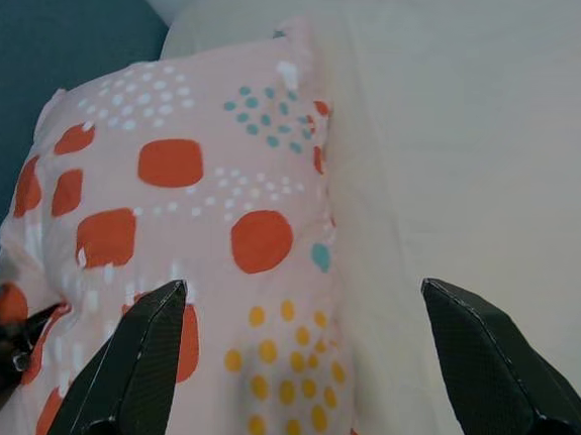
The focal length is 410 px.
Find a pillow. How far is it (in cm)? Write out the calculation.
Position in the image: (174, 169)
Edge pixels: (0, 255), (333, 251)
Span in the image = √((333 - 0)² + (255 - 251)²) = 333 px
Real span ≈ 32.9 cm
Depth = focal length × real span / span in the image = 410 × 32.9 / 333 = 40.5 cm
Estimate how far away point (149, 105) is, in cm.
42.8
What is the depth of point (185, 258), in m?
0.333
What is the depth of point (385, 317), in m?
0.370
